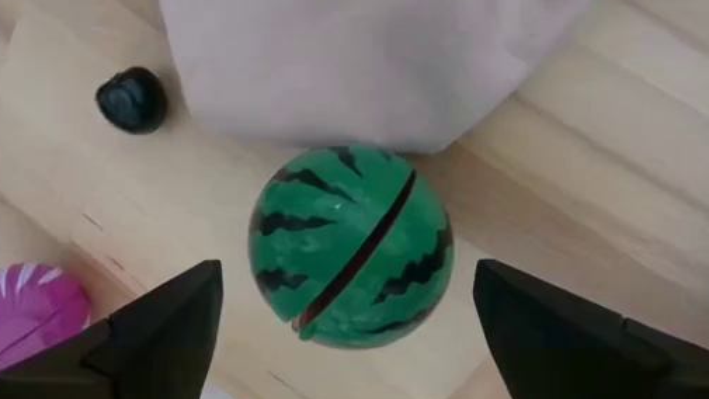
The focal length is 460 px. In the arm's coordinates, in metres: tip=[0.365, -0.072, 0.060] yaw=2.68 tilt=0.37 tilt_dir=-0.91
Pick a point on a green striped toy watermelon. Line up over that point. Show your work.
Green striped toy watermelon: at (351, 233)
Spot straight below the gripper: (367, 261)
Gap right in the picture ≈ -0.004 m
Gap up in the picture ≈ 0.007 m
Picture right, in the arm's axes = (cos(yaw), sin(yaw)) = (cos(2.68), sin(2.68)) = (-0.895, 0.445)
Picture up, in the arm's axes = (-sin(yaw), cos(yaw)) = (-0.445, -0.895)
Move = gap right * picture right + gap up * picture up = -0.004 * (-0.895, 0.445) + 0.007 * (-0.445, -0.895) = (0.000, -0.008) m
New position = tip + move = (0.365, -0.072) + (0.000, -0.008) = (0.365, -0.080) m
Length of the move = sqrt(0.000^2 + (-0.008)^2) = 0.008 m
Lined up to begin with (within 0.02 m)? 0.008 < 0.02, so yes
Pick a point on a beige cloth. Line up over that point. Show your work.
Beige cloth: at (348, 42)
Spot straight below the gripper: (367, 261)
Gap right in the picture ≈ -0.015 m
Gap up in the picture ≈ 0.060 m
Picture right, in the arm's axes = (cos(yaw), sin(yaw)) = (cos(2.68), sin(2.68)) = (-0.895, 0.445)
Picture up, in the arm's axes = (-sin(yaw), cos(yaw)) = (-0.445, -0.895)
Move = gap right * picture right + gap up * picture up = -0.015 * (-0.895, 0.445) + 0.060 * (-0.445, -0.895) = (-0.013, -0.060) m
New position = tip + move = (0.365, -0.072) + (-0.013, -0.060) = (0.352, -0.132) m
Length of the move = sqrt((-0.013)^2 + (-0.060)^2) = 0.061 m
Lined up to begin with (within 0.02 m)? 0.061 >= 0.02, so no
